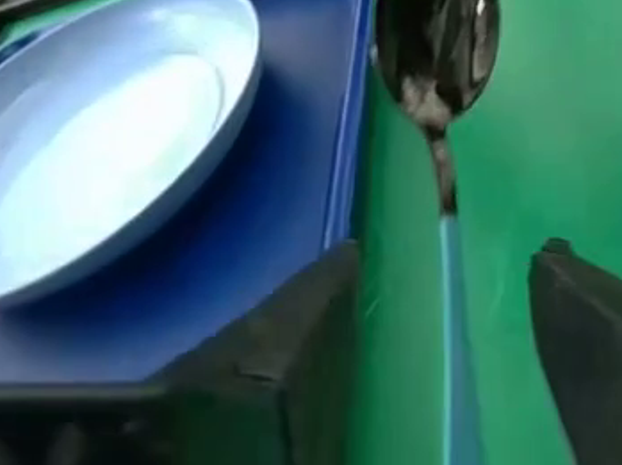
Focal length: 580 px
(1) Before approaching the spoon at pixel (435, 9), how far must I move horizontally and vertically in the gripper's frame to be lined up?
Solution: The sideways and vertical offset from the gripper's axis to the spoon at pixel (435, 9) is 0.2 centimeters to the right and 4.1 centimeters up.
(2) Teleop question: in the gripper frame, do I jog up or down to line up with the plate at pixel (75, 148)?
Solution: For pointing at the plate at pixel (75, 148), the required vertical shift in the end effector's frame is down.
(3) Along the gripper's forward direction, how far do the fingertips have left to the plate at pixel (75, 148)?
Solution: Projected onto the approach axis, the distance from the fingertips to the plate at pixel (75, 148) comes to 23.5 centimeters.
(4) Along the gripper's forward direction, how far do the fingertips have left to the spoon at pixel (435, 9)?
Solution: Projected onto the approach axis, the distance from the fingertips to the spoon at pixel (435, 9) comes to 7.4 centimeters.
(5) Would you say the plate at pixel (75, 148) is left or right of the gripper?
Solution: For alignment with the plate at pixel (75, 148), the direction of travel is left.
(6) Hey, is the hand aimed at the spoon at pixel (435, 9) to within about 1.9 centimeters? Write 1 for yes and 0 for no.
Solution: 0
